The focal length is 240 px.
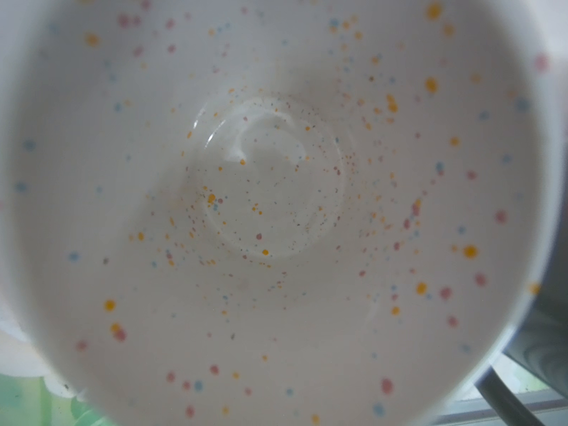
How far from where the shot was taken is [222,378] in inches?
2.31

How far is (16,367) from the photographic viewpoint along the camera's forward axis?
130 millimetres

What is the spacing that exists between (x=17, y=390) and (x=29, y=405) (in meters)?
0.01

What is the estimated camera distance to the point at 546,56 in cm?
14.9

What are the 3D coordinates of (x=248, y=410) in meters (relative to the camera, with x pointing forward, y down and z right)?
(0.054, 0.041, -0.008)

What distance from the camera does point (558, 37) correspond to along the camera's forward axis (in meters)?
0.15

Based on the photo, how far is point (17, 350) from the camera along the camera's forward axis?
5.06 inches

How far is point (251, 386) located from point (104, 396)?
0.03 m

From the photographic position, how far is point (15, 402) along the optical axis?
13.3 cm

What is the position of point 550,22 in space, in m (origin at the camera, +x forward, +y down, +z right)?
(0.149, -0.110, 0.165)

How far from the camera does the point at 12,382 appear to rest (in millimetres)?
131

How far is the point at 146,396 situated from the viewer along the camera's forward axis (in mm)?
47

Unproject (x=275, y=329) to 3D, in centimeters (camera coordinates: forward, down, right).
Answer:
(7.7, 3.4, -0.3)

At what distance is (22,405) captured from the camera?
0.13 metres
